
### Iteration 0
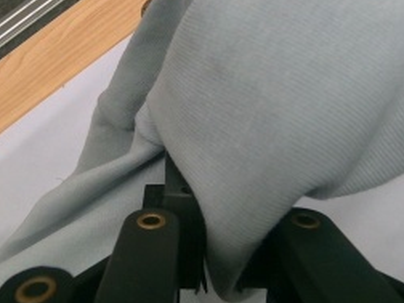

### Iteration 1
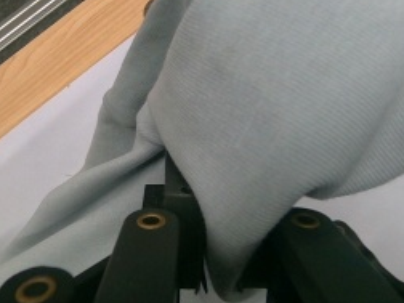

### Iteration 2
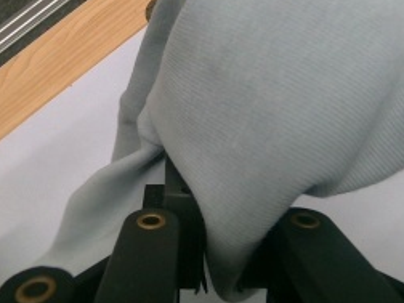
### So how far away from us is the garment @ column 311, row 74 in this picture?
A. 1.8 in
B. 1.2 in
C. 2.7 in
C

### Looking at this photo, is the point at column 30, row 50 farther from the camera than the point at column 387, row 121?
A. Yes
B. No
A

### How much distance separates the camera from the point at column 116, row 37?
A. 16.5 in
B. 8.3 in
A

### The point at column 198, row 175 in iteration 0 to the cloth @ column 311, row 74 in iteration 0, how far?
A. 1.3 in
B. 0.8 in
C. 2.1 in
A

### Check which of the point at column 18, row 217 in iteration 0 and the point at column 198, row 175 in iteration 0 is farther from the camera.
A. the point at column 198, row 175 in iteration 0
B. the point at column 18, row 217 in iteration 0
B

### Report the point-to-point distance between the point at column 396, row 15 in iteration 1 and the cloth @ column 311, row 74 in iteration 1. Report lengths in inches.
0.7 in

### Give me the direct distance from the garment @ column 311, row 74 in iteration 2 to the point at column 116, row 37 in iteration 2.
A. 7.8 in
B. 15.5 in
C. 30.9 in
B

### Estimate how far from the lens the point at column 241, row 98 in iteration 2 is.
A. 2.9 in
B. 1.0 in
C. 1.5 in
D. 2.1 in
A

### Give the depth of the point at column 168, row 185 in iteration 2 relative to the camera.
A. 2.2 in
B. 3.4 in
B

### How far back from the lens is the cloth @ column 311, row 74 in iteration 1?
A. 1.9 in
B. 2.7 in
B

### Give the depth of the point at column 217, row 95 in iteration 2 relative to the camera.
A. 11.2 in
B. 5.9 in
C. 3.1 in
C

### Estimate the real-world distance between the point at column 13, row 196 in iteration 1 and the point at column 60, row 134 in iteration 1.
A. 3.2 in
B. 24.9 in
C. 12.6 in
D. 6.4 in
A

